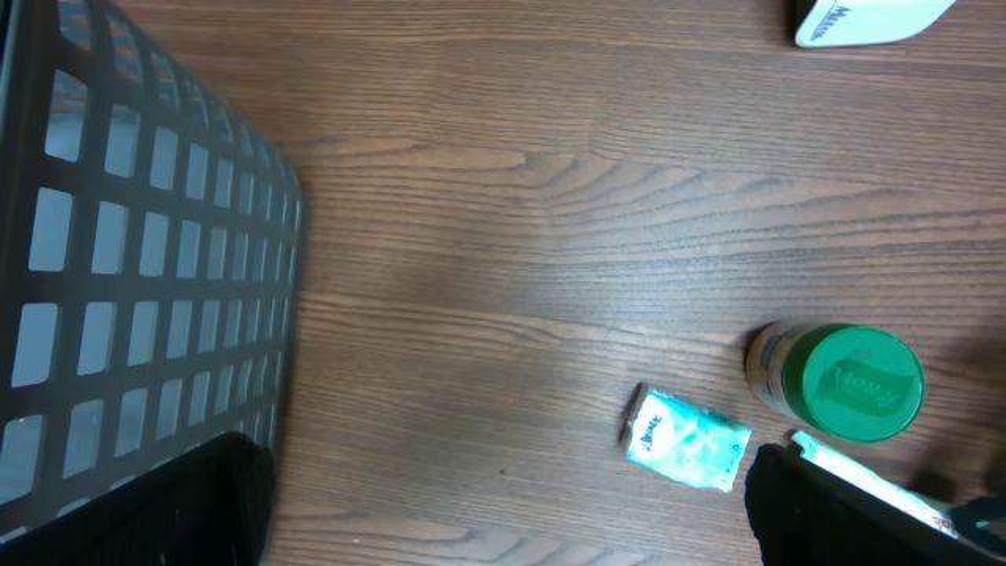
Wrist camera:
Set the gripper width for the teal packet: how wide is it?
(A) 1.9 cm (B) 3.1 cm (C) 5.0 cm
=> C
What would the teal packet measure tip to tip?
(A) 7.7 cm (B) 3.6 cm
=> A
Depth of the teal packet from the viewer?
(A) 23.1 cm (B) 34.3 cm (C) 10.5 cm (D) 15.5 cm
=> B
